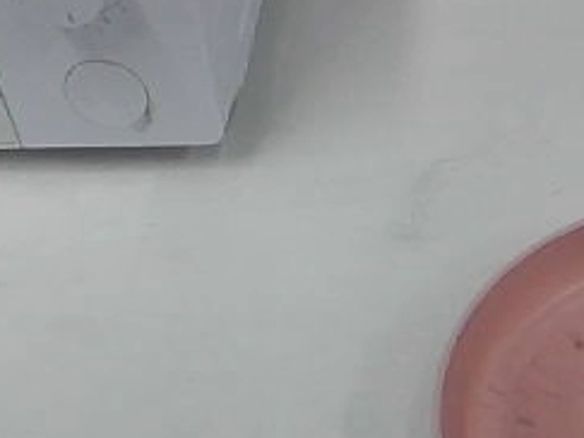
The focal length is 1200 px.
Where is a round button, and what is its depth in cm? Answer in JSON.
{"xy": [104, 90], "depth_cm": 49.8}
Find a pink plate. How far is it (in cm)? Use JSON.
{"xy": [580, 374], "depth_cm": 43.7}
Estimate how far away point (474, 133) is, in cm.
53.5
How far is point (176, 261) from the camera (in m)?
0.497
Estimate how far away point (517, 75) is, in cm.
56.0
